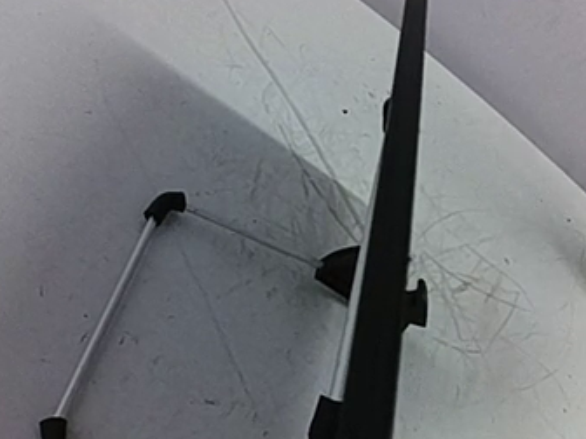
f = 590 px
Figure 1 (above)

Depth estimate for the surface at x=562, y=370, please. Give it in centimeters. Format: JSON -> {"value_cm": 41.5}
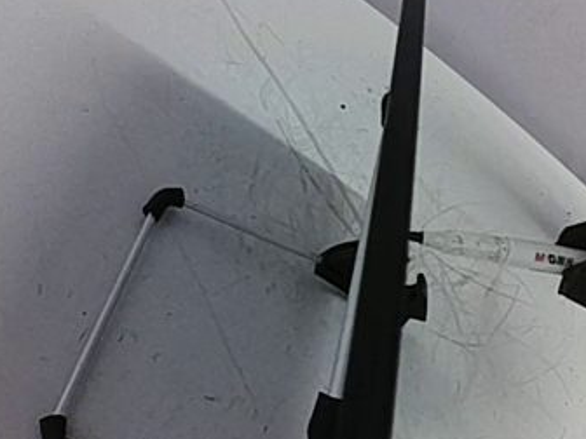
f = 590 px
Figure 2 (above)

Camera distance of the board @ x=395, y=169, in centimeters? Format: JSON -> {"value_cm": 9.5}
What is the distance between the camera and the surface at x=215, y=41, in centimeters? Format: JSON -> {"value_cm": 43.7}
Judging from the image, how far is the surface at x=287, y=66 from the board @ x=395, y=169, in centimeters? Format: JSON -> {"value_cm": 38.2}
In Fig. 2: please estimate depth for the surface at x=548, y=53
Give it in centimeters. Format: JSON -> {"value_cm": 58.9}
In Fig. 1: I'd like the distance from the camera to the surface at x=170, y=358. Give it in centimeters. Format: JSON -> {"value_cm": 27.3}
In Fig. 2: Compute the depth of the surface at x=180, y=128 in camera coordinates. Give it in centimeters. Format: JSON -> {"value_cm": 36.4}
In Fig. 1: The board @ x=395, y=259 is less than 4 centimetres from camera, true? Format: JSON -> {"value": false}
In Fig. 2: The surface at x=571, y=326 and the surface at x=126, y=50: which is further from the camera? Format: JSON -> {"value": "surface at x=571, y=326"}
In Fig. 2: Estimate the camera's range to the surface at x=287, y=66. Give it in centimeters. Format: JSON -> {"value_cm": 46.0}
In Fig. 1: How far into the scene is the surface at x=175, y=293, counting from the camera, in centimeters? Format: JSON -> {"value_cm": 29.6}
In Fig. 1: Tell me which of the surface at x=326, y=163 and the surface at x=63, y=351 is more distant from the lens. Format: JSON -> {"value": "surface at x=326, y=163"}
